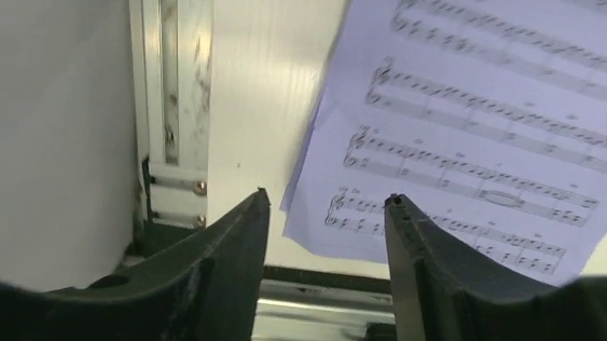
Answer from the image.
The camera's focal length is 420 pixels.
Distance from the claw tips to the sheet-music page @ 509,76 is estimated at 5.5in.
